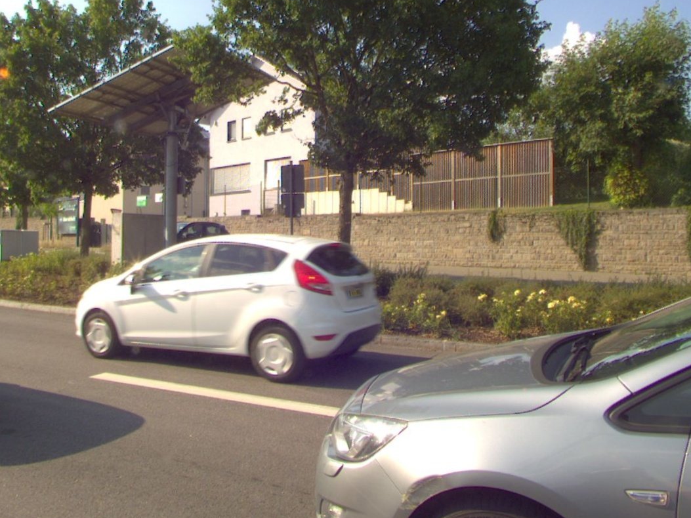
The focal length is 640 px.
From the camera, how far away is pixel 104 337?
7491 millimetres

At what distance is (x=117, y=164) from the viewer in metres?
18.6

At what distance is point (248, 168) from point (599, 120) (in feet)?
81.7

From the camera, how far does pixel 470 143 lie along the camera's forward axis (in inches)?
436

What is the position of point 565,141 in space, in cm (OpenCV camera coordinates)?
(759, -397, 2351)

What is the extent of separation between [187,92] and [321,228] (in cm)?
1568

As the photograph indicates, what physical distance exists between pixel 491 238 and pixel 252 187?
2009 centimetres

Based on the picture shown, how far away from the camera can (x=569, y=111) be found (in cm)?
2207

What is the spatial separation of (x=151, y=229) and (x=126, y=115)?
2743mm

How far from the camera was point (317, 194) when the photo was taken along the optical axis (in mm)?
33648

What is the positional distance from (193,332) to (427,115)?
247 inches

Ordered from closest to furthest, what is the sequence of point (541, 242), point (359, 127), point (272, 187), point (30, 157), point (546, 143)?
1. point (359, 127)
2. point (30, 157)
3. point (541, 242)
4. point (546, 143)
5. point (272, 187)

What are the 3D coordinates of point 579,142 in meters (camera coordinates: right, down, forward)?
(7.82, -3.82, 22.83)

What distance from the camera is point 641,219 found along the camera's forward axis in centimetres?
2115

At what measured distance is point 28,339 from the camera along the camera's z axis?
8824 millimetres

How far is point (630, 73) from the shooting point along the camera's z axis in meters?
22.3

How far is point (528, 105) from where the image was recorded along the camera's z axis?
396 inches

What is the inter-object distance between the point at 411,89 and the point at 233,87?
3.12 meters

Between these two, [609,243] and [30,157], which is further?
[609,243]

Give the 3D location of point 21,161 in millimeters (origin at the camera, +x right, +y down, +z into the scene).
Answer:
(-8357, -2409, 15670)

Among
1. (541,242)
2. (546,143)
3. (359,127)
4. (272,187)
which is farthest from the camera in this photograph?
(272,187)

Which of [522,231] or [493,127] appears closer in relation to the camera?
[493,127]

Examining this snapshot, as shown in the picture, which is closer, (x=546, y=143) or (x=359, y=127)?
(x=359, y=127)
